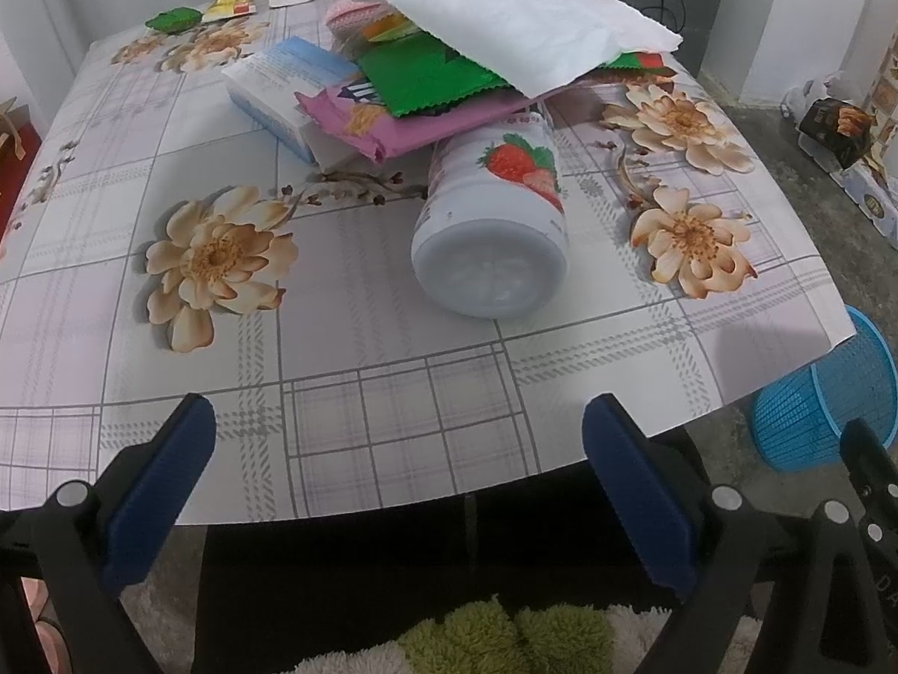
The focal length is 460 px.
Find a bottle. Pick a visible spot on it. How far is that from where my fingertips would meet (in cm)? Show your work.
Where the fingertips would meet: at (392, 397), depth ≈ 13.1 cm
Bottle: at (490, 243), depth ≈ 16.5 cm
Forward = object depth − fingertip depth = 16.5 − 13.1 = 3.4 cm
Right of the fingertips ≈ 3.6 cm
Down from the fingertips ≈ -4.8 cm
Total distance = √(forward² + right² + down²) = √(3.4² + 3.6² + (-4.8)²) = 6.9 cm
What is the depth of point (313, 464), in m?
0.174
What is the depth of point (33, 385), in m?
0.197
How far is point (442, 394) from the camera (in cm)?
18.8
